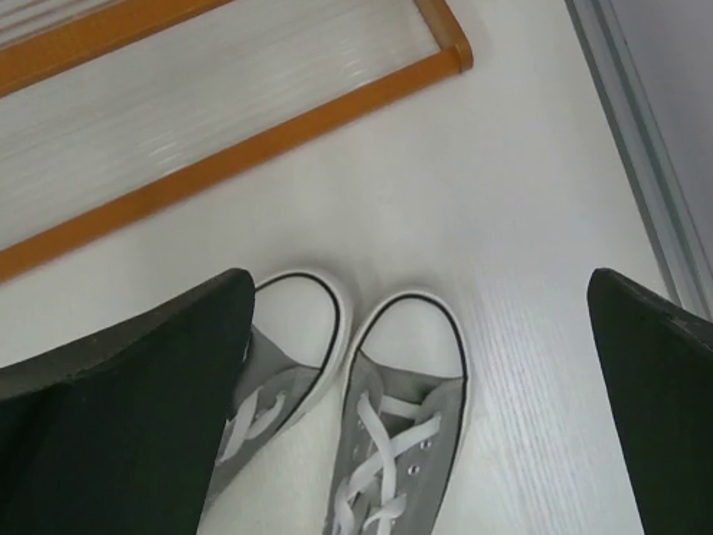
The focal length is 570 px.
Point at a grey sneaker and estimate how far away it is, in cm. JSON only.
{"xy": [406, 392], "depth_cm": 37.0}
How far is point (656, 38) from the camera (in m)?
0.461
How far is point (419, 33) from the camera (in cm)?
47.1
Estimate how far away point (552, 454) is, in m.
0.406
